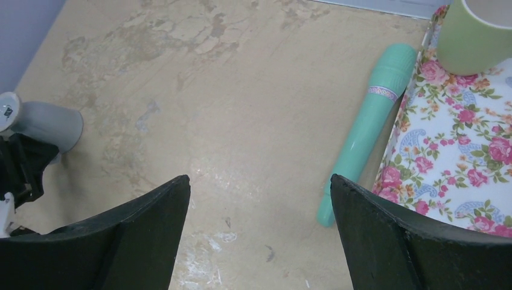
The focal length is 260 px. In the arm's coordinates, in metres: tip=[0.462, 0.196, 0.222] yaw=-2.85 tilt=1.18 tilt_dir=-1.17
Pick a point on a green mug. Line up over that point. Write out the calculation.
Green mug: at (475, 34)
Where the gripper would land: (302, 223)
Error right in the picture ≈ 0.185 m
Error up in the picture ≈ 0.156 m
Picture right, in the arm's axes = (cos(yaw), sin(yaw)) = (cos(-2.85), sin(-2.85)) = (-0.958, -0.287)
Picture up, in the arm's axes = (-sin(yaw), cos(yaw)) = (0.287, -0.958)
Move = error right × picture right + error up × picture up = 0.185 × (-0.958, -0.287) + 0.156 × (0.287, -0.958) = (-0.132, -0.203) m
Goal = tip + move = (0.462, 0.196) + (-0.132, -0.203) = (0.330, -0.007) m
Distance to move = √((-0.132)² + (-0.203)²) = 0.242 m
Lined up before the move (within 0.02 m)? 0.242 ≥ 0.02, so no
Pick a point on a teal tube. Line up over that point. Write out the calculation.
Teal tube: at (392, 72)
Where the gripper would land: (302, 223)
Error right in the picture ≈ 0.121 m
Error up in the picture ≈ 0.160 m
Picture right, in the arm's axes = (cos(yaw), sin(yaw)) = (cos(-2.85), sin(-2.85)) = (-0.958, -0.287)
Picture up, in the arm's axes = (-sin(yaw), cos(yaw)) = (0.287, -0.958)
Move = error right × picture right + error up × picture up = 0.121 × (-0.958, -0.287) + 0.160 × (0.287, -0.958) = (-0.070, -0.188) m
Goal = tip + move = (0.462, 0.196) + (-0.070, -0.188) = (0.392, 0.008) m
Distance to move = √((-0.070)² + (-0.188)²) = 0.201 m
Lined up before the move (within 0.02 m)? 0.201 ≥ 0.02, so no
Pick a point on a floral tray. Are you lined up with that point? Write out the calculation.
Floral tray: at (445, 173)
Where the gripper would land: (302, 223)
Error right in the picture ≈ 0.167 m
Error up in the picture ≈ 0.049 m
Picture right, in the arm's axes = (cos(yaw), sin(yaw)) = (cos(-2.85), sin(-2.85)) = (-0.958, -0.287)
Picture up, in the arm's axes = (-sin(yaw), cos(yaw)) = (0.287, -0.958)
Move = error right × picture right + error up × picture up = 0.167 × (-0.958, -0.287) + 0.049 × (0.287, -0.958) = (-0.146, -0.095) m
Goal = tip + move = (0.462, 0.196) + (-0.146, -0.095) = (0.316, 0.101) m
Distance to move = √((-0.146)² + (-0.095)²) = 0.174 m
Lined up (within 0.02 m)? 0.174 ≥ 0.02, so no
